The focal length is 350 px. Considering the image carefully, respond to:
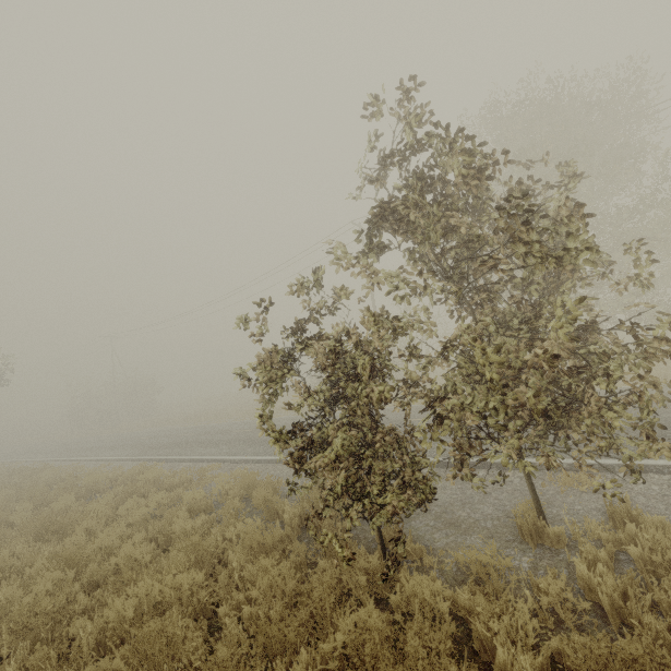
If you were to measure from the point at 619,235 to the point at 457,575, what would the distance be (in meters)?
16.1

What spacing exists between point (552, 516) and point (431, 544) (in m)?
1.85

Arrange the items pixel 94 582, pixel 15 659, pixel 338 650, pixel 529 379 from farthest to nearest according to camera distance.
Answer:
pixel 94 582, pixel 15 659, pixel 529 379, pixel 338 650

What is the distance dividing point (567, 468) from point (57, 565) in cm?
919

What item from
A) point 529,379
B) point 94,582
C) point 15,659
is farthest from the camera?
point 94,582

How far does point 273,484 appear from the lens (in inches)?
316

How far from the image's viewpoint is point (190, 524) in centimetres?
650

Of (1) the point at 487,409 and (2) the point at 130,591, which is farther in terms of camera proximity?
(2) the point at 130,591

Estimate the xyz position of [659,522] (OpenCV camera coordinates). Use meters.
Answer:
(3.83, 2.21, 4.06)

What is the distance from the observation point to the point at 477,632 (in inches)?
130

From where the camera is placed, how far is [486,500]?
19.7 ft

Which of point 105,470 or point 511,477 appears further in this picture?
point 105,470

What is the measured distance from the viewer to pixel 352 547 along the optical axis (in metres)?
5.01

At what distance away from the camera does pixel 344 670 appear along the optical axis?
10.6ft

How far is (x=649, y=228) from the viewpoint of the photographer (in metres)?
13.8

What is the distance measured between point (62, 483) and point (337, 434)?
44.1 feet

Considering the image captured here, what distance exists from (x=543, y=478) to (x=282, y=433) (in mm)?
5321

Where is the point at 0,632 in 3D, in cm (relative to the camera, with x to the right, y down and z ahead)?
(-456, 405, 480)

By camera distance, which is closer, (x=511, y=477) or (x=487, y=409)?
(x=487, y=409)

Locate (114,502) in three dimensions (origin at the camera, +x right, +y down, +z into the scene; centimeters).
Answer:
(-631, 477, 1002)

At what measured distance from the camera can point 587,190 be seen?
15234 millimetres
